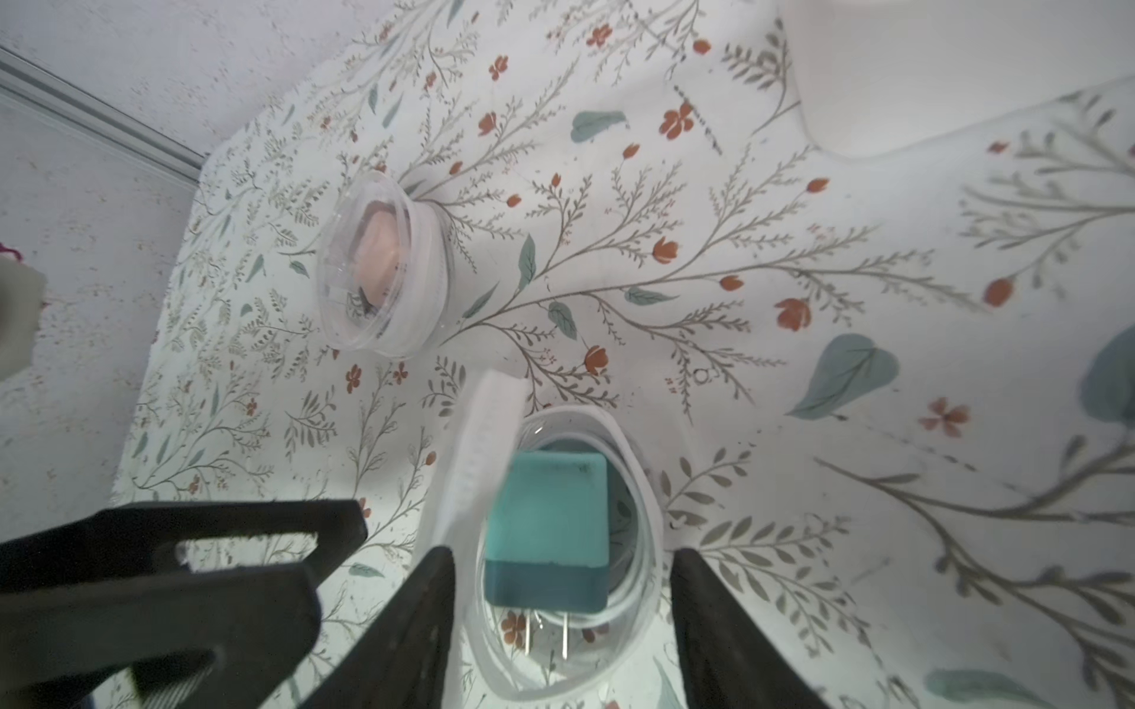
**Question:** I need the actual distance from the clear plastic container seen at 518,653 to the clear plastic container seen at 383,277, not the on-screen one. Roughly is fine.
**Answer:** 18 centimetres

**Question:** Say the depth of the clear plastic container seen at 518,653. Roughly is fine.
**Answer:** 16 centimetres

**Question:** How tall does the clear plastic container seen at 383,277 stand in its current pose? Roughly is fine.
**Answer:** 4 centimetres

